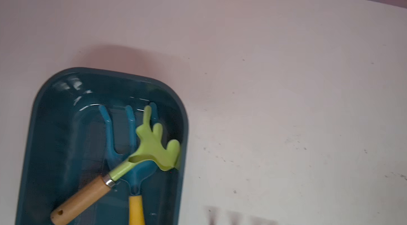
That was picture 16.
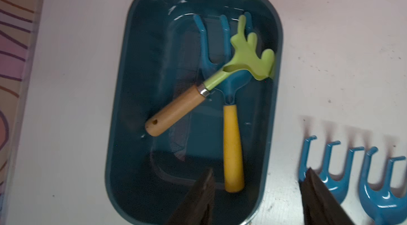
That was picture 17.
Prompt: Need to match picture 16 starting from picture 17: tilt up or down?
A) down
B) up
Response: B

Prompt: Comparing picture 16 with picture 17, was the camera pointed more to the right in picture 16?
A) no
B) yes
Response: B

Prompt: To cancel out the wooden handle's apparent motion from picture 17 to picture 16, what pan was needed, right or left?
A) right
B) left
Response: B

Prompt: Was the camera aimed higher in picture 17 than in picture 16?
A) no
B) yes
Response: A

